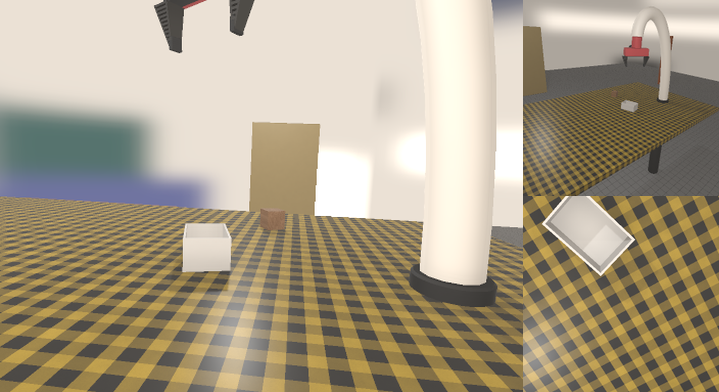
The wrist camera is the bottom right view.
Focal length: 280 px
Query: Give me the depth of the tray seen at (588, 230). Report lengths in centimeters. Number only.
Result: 36.8
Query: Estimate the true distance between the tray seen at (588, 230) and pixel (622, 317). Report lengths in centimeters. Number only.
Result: 13.5
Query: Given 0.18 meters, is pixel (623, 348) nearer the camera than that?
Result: no
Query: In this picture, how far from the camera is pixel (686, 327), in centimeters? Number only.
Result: 42.7
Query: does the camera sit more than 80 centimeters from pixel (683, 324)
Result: no
